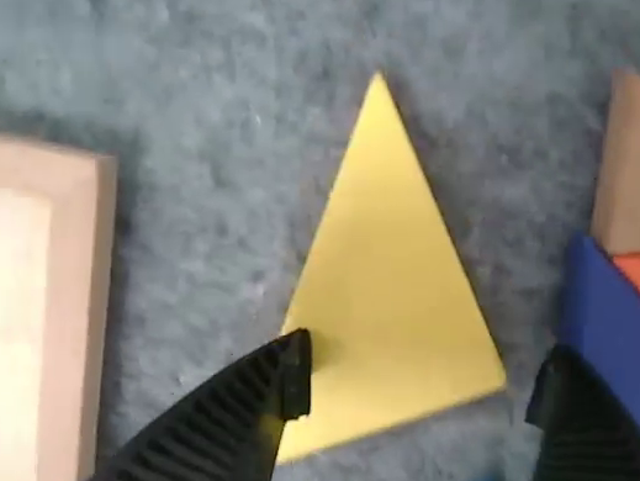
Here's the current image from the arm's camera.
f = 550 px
sensor-to-yellow triangle at (387, 295) distance: 118 millimeters
the yellow triangle at (387, 295) to the spot at pixel (484, 152) dist: 36 millimeters
estimated depth of the spot at pixel (525, 290): 119 millimeters
the spot at pixel (484, 152) depth estimate: 114 millimeters
